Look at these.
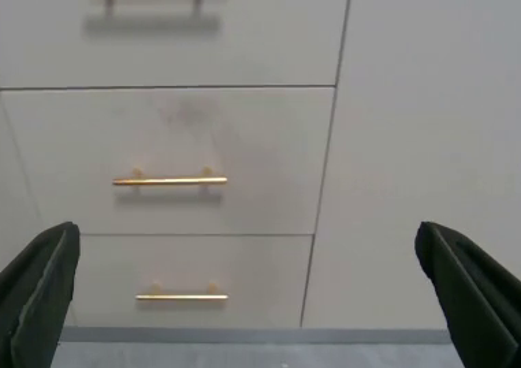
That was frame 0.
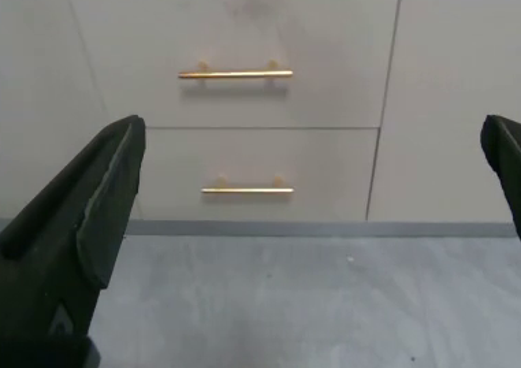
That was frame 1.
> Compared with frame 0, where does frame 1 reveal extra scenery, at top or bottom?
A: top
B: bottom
B: bottom
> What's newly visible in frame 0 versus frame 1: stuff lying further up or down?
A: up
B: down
A: up
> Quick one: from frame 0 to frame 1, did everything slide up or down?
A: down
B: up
B: up
